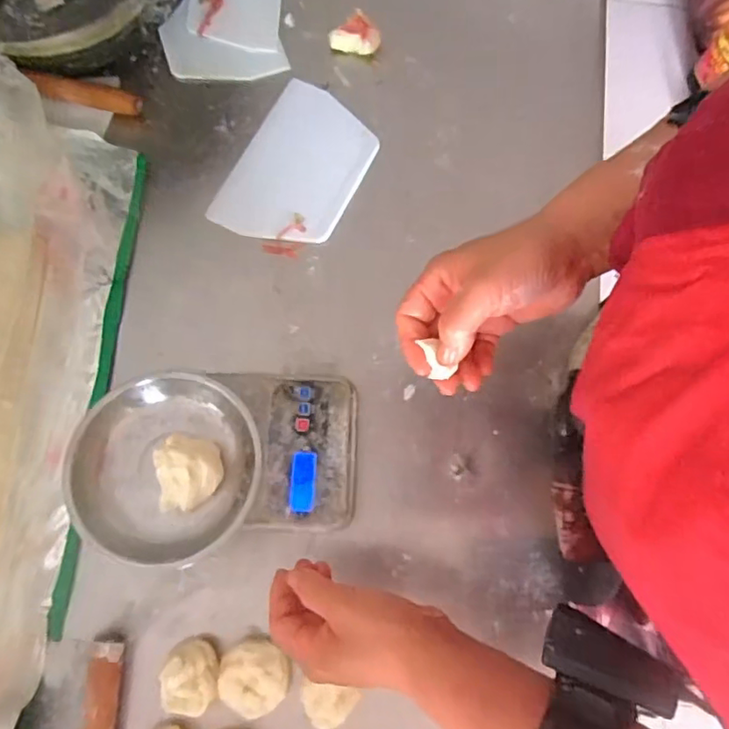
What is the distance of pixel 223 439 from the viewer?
510 mm

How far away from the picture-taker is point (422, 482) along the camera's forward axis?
55.0 centimetres

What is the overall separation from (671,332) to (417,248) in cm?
41.0

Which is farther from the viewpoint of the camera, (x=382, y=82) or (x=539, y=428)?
(x=382, y=82)

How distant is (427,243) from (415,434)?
0.20m

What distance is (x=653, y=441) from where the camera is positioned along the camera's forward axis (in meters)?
0.20

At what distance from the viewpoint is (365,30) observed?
0.62 metres

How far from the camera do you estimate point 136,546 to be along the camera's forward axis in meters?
0.47

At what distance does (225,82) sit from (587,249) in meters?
0.50

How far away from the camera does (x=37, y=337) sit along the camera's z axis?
0.56 m

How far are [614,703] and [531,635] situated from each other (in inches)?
8.24

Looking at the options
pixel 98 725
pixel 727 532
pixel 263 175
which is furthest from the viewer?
pixel 263 175

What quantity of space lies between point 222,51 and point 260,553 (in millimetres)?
547

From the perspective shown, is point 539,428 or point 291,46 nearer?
point 539,428

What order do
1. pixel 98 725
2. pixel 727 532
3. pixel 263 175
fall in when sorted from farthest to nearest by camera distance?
1. pixel 263 175
2. pixel 98 725
3. pixel 727 532

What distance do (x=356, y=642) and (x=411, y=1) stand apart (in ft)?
2.21

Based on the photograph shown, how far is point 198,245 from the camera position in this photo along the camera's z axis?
0.60 m

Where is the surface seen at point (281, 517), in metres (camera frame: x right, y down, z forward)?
(-0.073, 0.135, 0.526)

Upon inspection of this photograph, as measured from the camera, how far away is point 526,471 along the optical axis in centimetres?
55.1

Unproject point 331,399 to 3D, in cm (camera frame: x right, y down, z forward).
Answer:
(-3.1, 3.2, 54.6)

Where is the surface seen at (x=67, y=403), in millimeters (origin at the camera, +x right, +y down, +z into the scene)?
(-282, 36, 567)

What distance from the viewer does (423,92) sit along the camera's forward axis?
2.089ft
